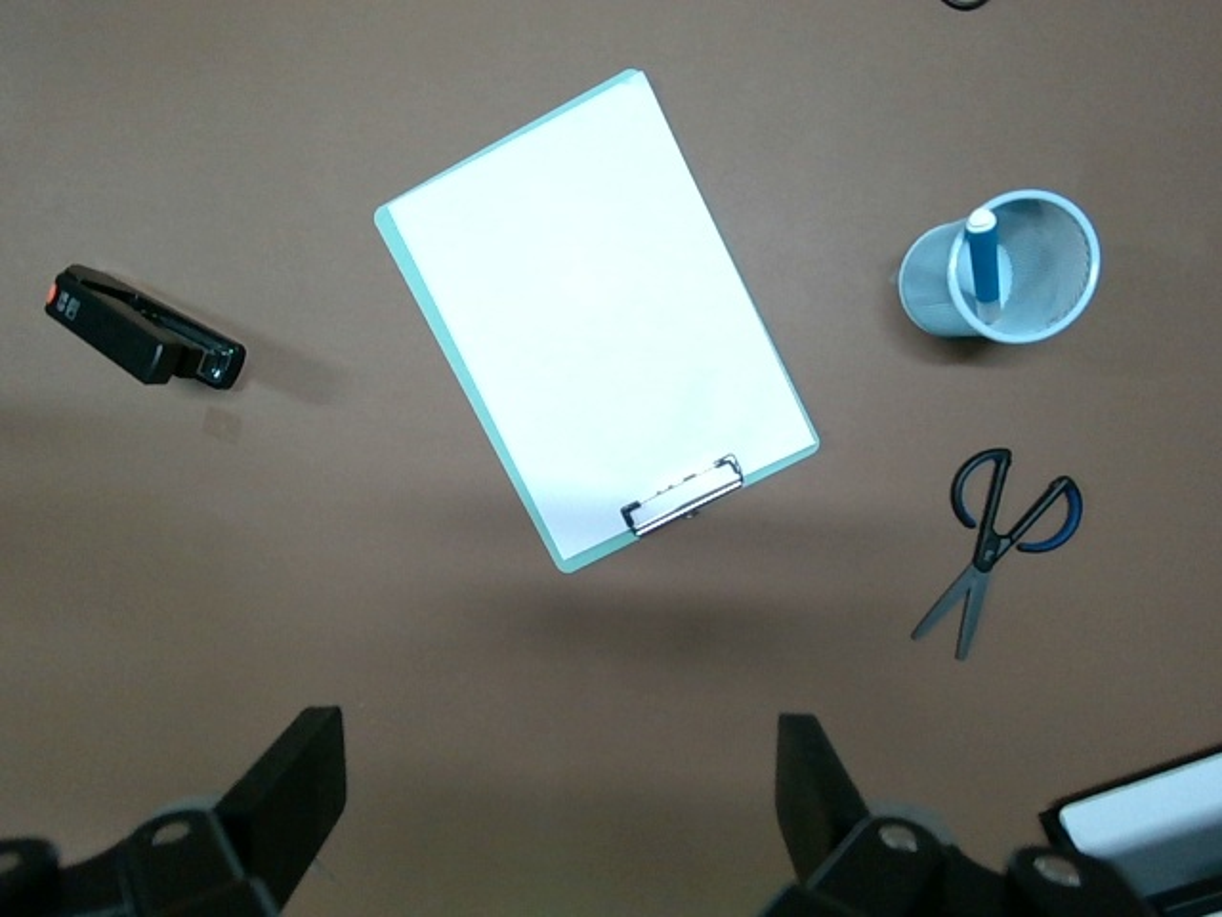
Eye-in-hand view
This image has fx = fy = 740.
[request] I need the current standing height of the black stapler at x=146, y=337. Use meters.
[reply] Roughly 0.089m.
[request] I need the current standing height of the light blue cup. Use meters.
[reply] Roughly 0.098m.
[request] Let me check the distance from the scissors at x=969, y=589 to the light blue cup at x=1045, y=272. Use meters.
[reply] Roughly 0.236m.
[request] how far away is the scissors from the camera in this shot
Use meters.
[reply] Roughly 0.560m.
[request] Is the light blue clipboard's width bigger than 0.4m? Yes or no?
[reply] No.
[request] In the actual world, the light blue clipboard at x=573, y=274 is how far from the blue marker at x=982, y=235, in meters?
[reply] Roughly 0.272m.
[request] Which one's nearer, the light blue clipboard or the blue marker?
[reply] The blue marker.
